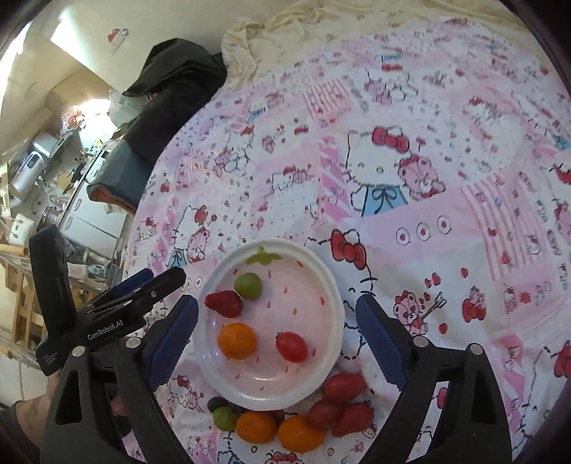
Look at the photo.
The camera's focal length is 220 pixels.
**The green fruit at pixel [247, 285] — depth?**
26 cm

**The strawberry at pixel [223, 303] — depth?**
25 cm

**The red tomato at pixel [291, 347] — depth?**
20 cm

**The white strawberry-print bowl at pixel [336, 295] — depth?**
19 cm

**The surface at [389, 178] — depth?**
21 cm

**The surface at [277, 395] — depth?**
18 cm

